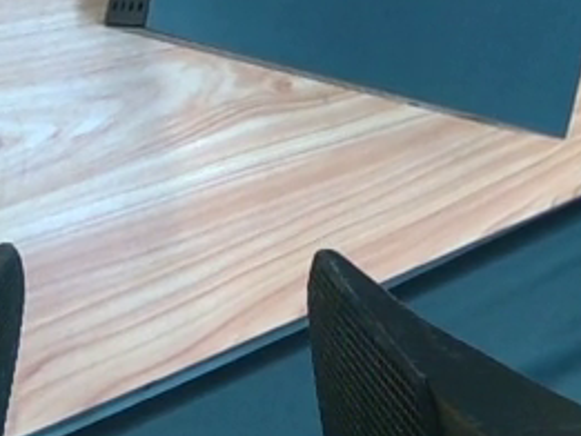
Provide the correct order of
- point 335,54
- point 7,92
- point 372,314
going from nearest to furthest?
1. point 372,314
2. point 7,92
3. point 335,54

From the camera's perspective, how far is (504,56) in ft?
0.891

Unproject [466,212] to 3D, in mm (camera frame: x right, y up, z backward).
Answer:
(60, 2, -313)

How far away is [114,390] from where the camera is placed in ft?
0.806

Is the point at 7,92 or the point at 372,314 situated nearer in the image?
the point at 372,314

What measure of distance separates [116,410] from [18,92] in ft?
0.315

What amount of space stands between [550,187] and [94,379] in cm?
18.6

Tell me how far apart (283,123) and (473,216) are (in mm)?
90

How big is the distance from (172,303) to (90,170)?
4.8cm

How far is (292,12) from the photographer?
0.224 m

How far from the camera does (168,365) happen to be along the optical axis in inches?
10.00

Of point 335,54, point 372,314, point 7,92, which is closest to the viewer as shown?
point 372,314

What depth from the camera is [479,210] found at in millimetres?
316

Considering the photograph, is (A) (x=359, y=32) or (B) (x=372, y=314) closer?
(B) (x=372, y=314)

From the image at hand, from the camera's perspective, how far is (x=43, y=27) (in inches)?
8.27

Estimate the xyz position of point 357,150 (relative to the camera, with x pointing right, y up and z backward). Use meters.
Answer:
(0.020, 0.022, -0.278)

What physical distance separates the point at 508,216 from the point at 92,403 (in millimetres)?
165

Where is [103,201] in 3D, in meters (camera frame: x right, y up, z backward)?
(-0.051, 0.004, -0.231)

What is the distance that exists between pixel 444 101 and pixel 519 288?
10.1 cm

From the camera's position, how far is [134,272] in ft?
0.791

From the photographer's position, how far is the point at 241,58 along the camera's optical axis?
0.761 feet

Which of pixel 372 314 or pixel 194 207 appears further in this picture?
pixel 194 207

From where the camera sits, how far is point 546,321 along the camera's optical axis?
345mm
